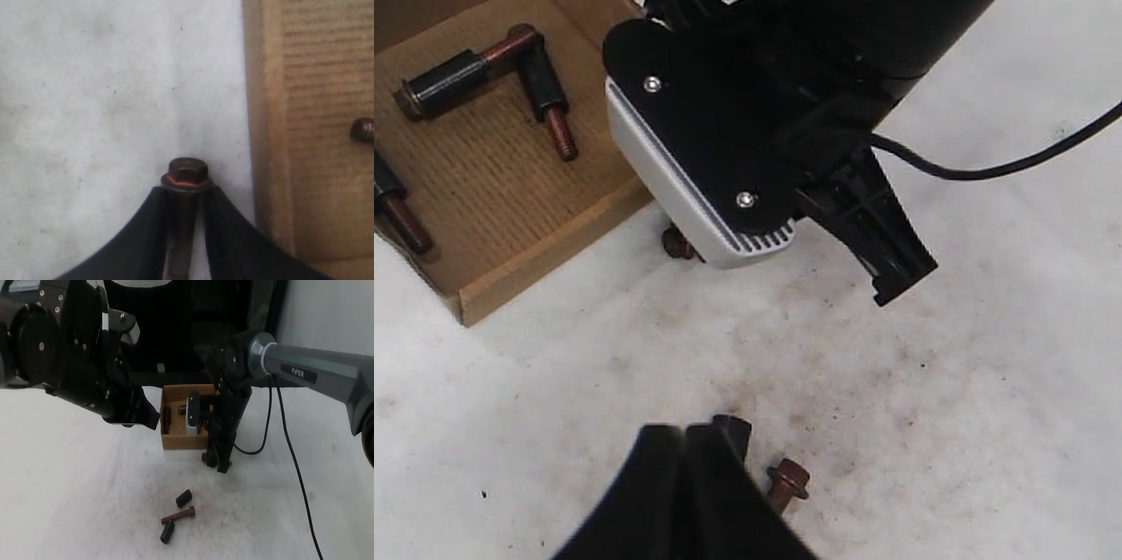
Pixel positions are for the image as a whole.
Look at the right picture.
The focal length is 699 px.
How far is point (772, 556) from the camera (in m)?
0.077
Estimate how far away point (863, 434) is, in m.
0.331
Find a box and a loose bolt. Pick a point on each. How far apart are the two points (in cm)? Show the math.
Box: at (555, 260), depth: about 31.7 cm
Loose bolt: at (789, 478), depth: about 30.0 cm
Difference in the image plane: about 14.0 cm
Depth difference = 31.7 - 30.0 = 1.7 cm
Straight-line distance = sqrt(difference in the image plane^2 + depth difference^2) = sqrt(14.0^2 + 1.7^2) = 14.1 cm
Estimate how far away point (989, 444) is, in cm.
34.1
